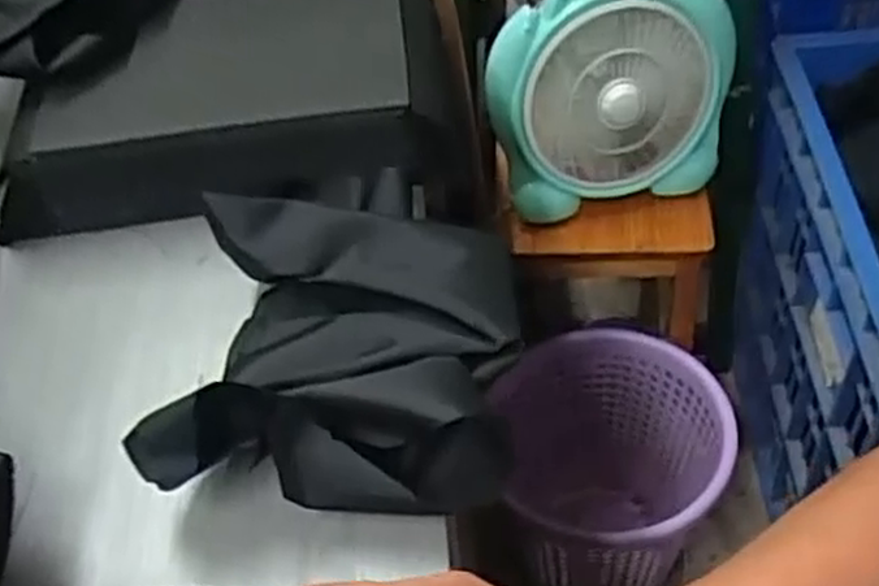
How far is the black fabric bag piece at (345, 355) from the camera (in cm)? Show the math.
Endpoints: (124, 449), (505, 449)
Physical size ≈ 18.5 cm
Apparent size = 505 - 124 = 381 px
Focal length ≈ 970 px
Depth = focal length · physical size / apparent size = 970 · 18.5 / 381 = 47.1 cm
